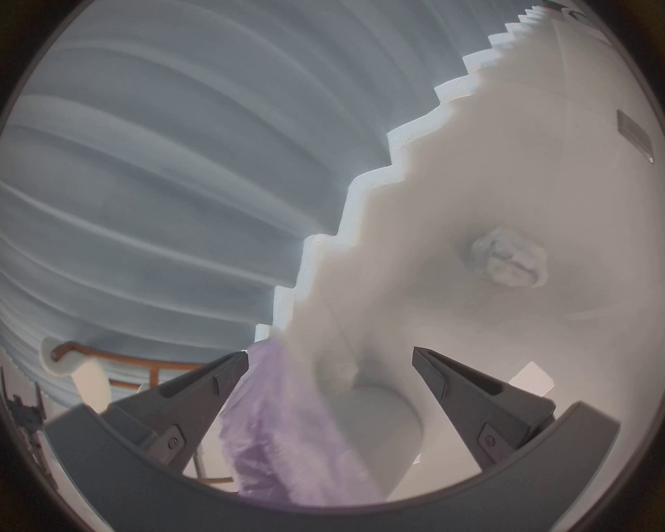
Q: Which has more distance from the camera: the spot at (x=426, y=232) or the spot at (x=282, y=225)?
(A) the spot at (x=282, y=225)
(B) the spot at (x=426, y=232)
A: A
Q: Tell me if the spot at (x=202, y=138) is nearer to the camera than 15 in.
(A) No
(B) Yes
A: B
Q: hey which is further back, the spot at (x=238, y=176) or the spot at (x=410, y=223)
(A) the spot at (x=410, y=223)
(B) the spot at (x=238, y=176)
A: A
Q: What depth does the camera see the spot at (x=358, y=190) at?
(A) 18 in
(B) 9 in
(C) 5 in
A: A
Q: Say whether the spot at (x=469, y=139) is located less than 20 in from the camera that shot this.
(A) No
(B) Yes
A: B
